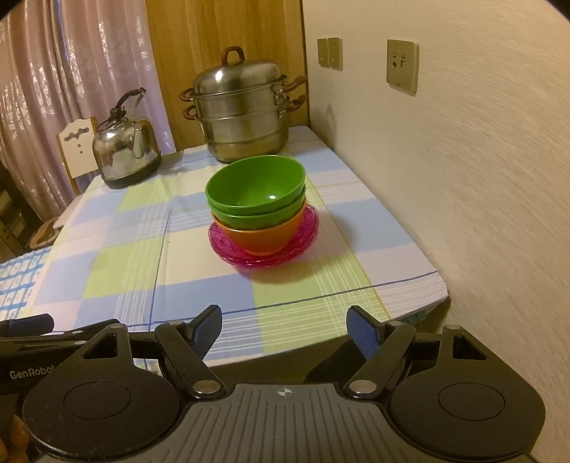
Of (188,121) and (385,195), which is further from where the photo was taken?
(188,121)

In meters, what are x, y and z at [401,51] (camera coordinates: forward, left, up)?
(0.318, -0.188, 0.320)

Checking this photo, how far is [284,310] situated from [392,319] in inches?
6.12

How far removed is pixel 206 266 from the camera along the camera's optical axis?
451 mm

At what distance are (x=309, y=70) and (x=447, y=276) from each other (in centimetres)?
79.0

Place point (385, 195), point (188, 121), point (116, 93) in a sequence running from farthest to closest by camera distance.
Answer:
point (116, 93) > point (188, 121) > point (385, 195)

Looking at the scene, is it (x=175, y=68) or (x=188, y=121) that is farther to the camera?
(x=188, y=121)

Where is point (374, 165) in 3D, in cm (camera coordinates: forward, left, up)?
(55.7, -19.7, 18.2)

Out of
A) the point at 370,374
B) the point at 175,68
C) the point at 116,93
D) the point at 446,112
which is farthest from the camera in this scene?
the point at 116,93

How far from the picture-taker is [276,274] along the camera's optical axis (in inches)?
16.71

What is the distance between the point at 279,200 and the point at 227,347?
210mm

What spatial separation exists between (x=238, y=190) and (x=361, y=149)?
0.337 meters

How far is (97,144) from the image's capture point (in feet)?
2.079

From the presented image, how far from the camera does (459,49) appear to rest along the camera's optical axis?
0.215m

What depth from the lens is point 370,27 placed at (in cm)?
36.9

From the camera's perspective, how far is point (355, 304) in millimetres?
370

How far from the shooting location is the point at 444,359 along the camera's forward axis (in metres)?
0.063

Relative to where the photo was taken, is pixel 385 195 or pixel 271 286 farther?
pixel 385 195

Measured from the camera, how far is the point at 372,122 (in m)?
0.507

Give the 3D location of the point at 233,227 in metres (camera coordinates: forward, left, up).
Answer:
(0.370, 0.075, 0.027)

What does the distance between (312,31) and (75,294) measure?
966 mm

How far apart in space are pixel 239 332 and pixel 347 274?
18.7 centimetres

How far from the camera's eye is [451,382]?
0.053 m
